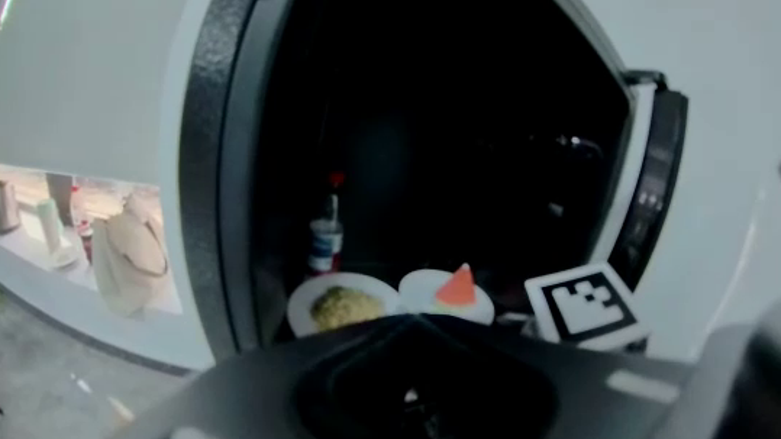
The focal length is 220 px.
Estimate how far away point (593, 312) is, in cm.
9.9
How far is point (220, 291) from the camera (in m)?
0.079
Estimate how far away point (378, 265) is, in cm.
44.8
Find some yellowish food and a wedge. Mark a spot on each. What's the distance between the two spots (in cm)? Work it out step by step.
Yellowish food: at (336, 304), depth ≈ 24.7 cm
Wedge: at (458, 286), depth ≈ 29.2 cm
Difference across the image ≈ 15.8 cm
Depth difference = 29.2 - 24.7 = 4.5 cm
Distance = √(difference across the image² + depth difference²) = √(15.8² + 4.5²) = 16.4 cm
